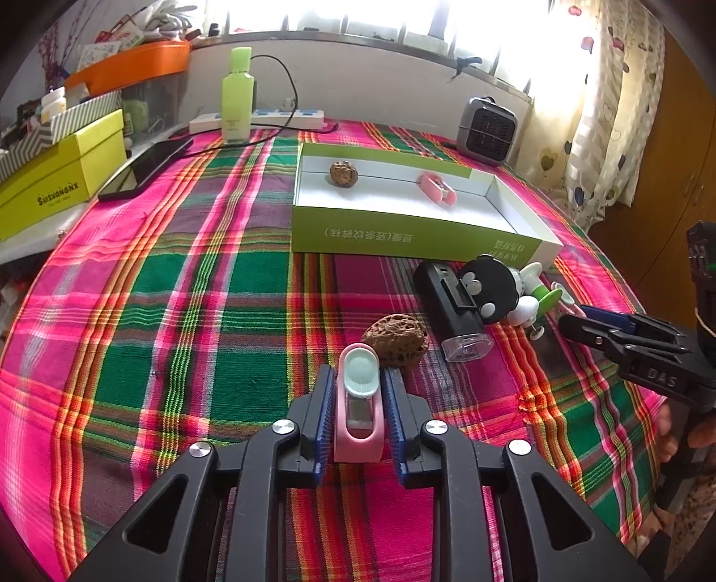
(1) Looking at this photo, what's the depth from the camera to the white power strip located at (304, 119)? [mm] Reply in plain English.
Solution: Close to 401 millimeters.
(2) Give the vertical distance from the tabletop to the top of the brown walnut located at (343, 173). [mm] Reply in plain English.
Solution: It reaches 24 millimeters.
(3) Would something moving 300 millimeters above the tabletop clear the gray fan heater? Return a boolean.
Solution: true
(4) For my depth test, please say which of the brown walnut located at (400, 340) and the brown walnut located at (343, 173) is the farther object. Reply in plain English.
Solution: I think the brown walnut located at (343, 173).
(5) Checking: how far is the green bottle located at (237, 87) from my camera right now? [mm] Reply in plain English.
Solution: 268 millimeters, roughly.
